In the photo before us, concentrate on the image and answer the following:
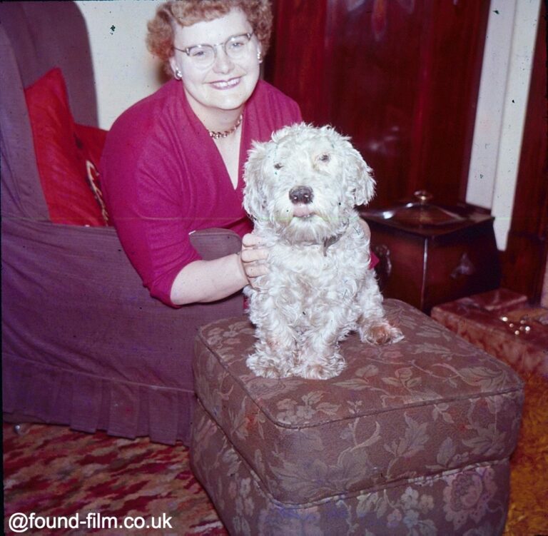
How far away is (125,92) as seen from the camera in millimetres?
2877

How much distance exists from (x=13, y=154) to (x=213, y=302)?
899 mm

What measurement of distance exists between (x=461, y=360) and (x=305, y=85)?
1.49 meters

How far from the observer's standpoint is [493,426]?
1.74 m

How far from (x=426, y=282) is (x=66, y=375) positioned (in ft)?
5.49

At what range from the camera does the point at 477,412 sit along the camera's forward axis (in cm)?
171

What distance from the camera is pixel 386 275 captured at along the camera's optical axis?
10.1 ft

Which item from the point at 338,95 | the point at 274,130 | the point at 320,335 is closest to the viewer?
the point at 320,335

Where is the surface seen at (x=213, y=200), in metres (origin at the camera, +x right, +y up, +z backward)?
(-0.21, 0.24, -2.17)

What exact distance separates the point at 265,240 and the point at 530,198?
2.00 meters

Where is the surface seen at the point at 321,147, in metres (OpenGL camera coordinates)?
(0.13, 0.32, -1.65)

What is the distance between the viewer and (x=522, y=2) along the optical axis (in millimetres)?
3191

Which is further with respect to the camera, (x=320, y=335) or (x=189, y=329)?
(x=189, y=329)

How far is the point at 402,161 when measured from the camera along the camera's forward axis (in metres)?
3.24

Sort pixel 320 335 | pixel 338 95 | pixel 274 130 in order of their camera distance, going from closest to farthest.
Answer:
1. pixel 320 335
2. pixel 274 130
3. pixel 338 95

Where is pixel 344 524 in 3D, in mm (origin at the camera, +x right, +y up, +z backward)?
(194, -701, -1683)

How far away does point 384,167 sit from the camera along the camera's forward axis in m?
3.17

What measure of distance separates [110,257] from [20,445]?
0.98 metres

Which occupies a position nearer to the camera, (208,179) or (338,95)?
(208,179)

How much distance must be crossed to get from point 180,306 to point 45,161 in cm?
75

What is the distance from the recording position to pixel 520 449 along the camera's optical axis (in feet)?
7.77

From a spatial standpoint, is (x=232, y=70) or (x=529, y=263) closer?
(x=232, y=70)

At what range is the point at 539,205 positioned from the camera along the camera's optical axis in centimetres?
318
